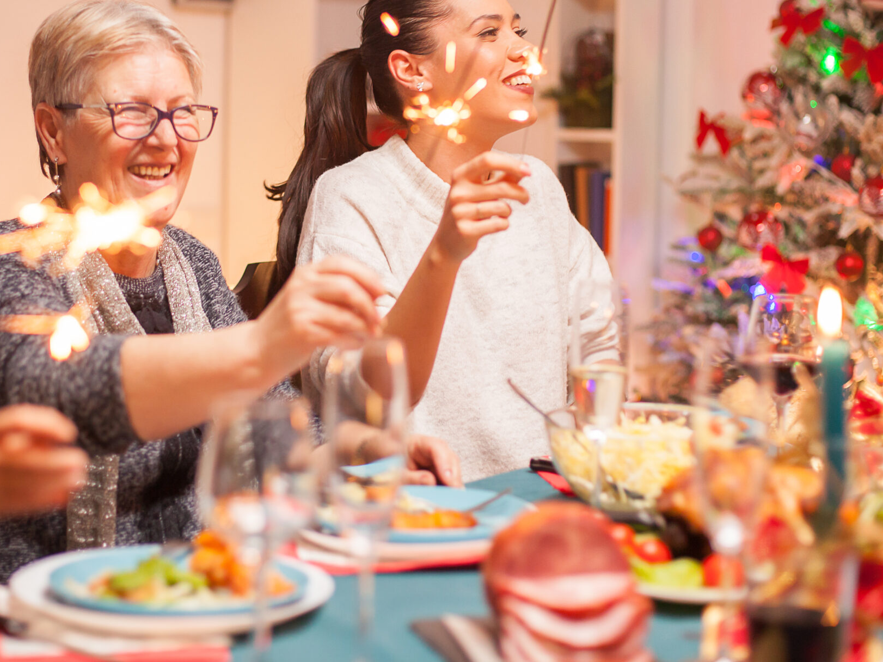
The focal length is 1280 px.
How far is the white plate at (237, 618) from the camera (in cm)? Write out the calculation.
Opposite edges: (7, 589), (333, 589)
Real size ≈ 25.3 cm
Size in the image = 333 - 7 = 326 px
Depth = focal length * real size / size in the image = 1280 * 25.3 / 326 = 99.3 cm
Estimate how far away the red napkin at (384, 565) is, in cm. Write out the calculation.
Opposite edges: (282, 552), (478, 564)
Real size ≈ 18.3 cm
Size in the image = sqrt((478 - 282)^2 + (564 - 552)^2) = 196 px
Depth = focal length * real size / size in the image = 1280 * 18.3 / 196 = 119.5 cm
